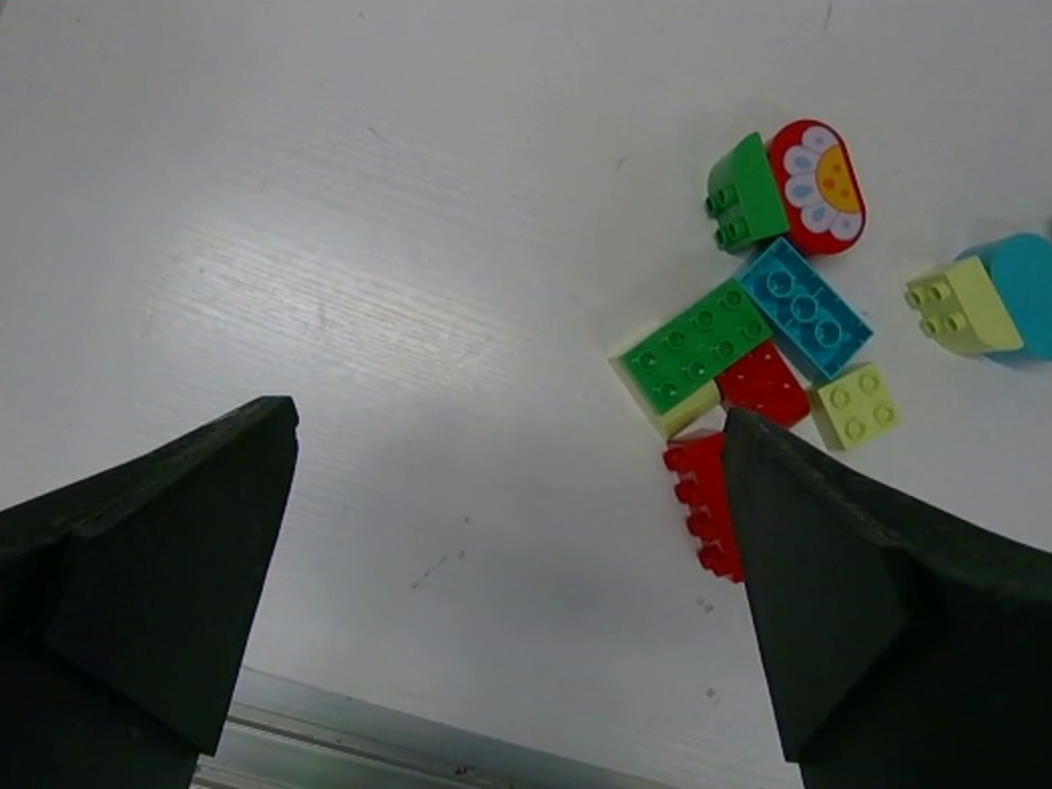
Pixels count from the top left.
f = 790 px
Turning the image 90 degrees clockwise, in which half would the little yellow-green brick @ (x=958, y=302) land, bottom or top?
Bottom.
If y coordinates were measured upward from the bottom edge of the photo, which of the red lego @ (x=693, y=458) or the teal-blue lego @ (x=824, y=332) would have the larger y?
The teal-blue lego.
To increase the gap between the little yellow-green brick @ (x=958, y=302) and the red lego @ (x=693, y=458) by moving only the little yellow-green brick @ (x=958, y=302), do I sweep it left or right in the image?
Right.
